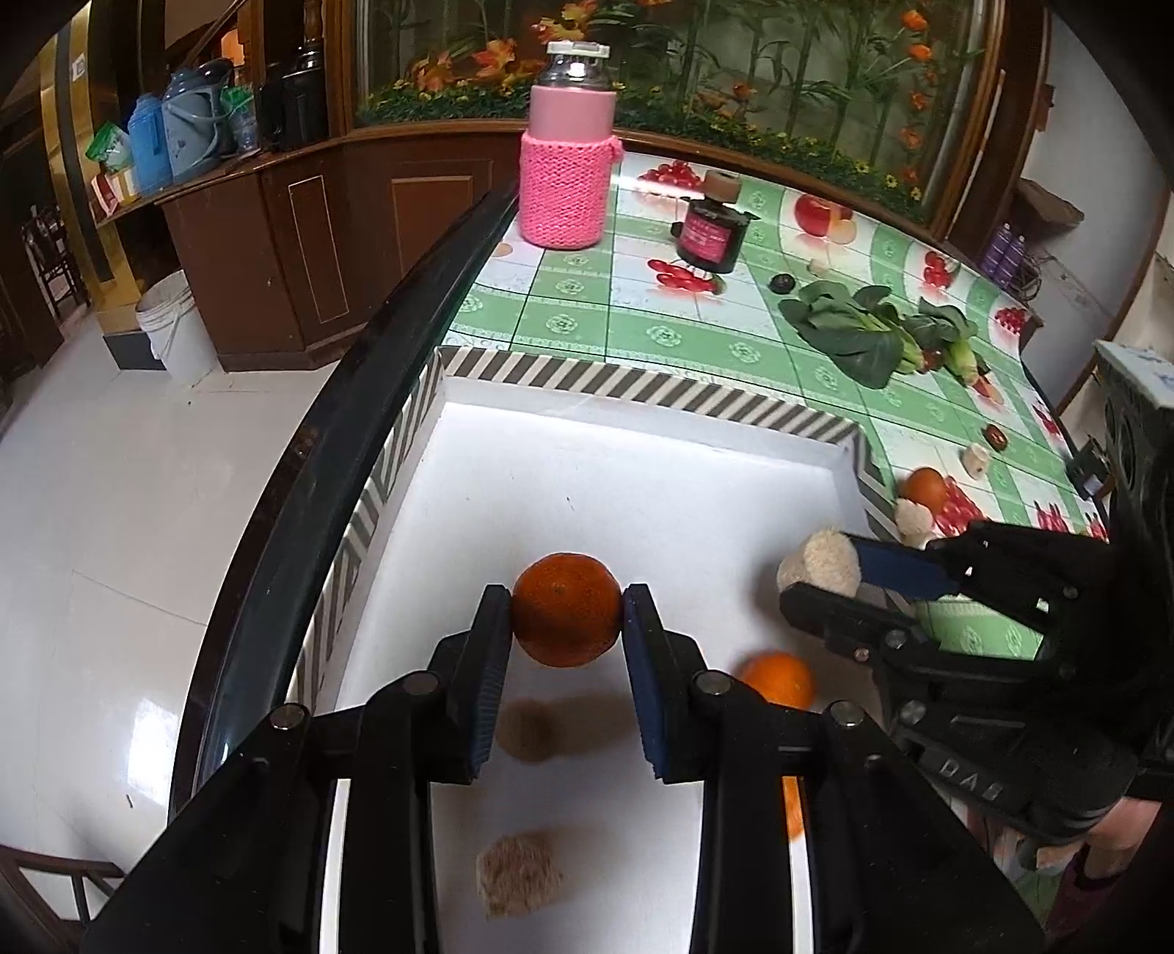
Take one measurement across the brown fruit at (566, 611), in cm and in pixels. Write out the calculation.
Physical span ≈ 3.2 cm
Opposite edges: (566, 553), (566, 667)
Span in pixels = 667 − 553 = 114 px
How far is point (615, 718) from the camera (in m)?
0.145
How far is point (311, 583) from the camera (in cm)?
16.0
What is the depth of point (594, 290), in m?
0.315
